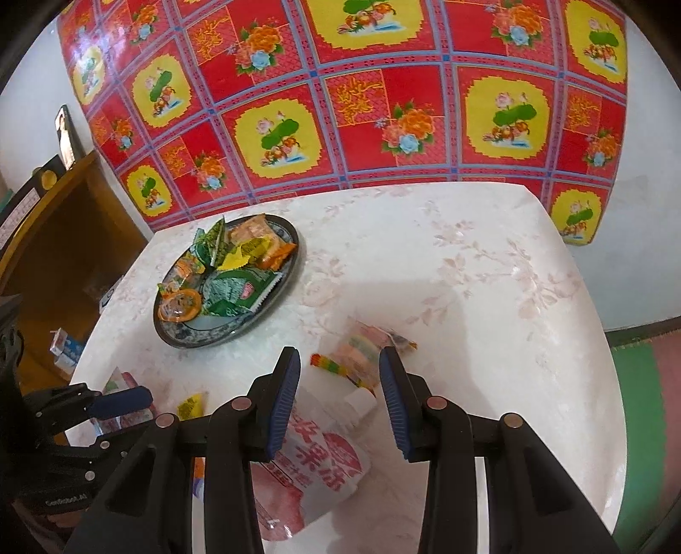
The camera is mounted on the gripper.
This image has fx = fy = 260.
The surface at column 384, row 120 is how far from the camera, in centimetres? 25.9 centimeters
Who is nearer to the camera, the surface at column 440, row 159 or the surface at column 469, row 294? the surface at column 469, row 294
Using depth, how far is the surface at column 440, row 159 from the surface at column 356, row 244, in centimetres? 16.7 centimeters
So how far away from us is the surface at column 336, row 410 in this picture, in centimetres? 14.8 centimeters
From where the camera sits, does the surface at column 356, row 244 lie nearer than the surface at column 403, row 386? nope
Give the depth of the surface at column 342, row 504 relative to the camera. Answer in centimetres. 10.9 centimeters
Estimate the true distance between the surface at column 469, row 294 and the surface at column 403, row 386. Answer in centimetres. 11.7 centimeters
